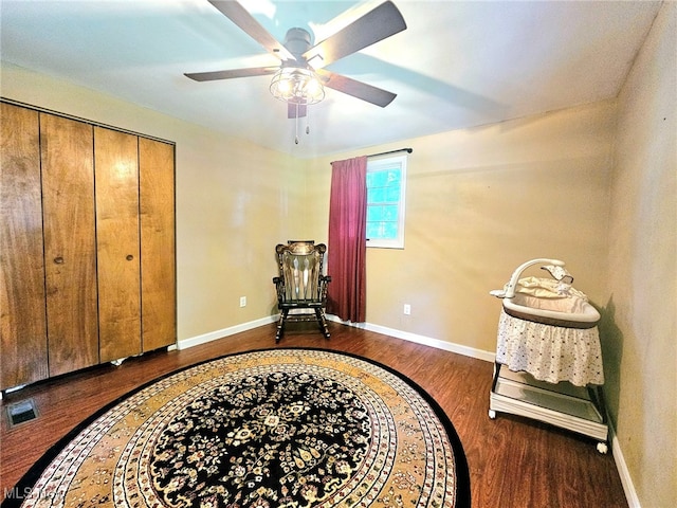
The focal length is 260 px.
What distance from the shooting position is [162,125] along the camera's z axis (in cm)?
247

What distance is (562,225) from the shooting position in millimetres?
2191

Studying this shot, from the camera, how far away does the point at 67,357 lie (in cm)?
208

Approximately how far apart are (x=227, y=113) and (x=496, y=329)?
126 inches

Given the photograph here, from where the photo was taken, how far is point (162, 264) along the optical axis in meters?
2.55

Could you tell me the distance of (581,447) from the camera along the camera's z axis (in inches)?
58.8

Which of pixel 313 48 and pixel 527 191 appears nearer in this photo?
pixel 313 48

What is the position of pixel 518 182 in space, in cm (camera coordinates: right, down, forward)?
(161, -64, 236)

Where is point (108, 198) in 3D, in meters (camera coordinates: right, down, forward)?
(-1.92, -0.46, 2.21)

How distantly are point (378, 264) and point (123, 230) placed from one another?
2564mm

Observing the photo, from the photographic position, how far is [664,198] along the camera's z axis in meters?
1.14

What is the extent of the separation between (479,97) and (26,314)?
3.70 meters

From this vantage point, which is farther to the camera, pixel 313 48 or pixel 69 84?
pixel 69 84

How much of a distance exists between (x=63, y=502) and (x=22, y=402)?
3.92 ft

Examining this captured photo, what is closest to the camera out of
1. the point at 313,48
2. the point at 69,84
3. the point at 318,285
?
the point at 313,48

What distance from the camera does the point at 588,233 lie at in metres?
2.09

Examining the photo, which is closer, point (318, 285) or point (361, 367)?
point (361, 367)

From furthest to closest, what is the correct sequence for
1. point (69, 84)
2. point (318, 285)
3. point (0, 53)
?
point (318, 285) > point (69, 84) > point (0, 53)

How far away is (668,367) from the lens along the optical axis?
100 cm

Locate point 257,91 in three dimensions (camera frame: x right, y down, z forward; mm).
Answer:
(-618, -1240, 2023)

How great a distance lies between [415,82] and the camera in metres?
1.86

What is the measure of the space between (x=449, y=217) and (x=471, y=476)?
6.98ft

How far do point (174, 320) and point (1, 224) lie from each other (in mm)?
1366
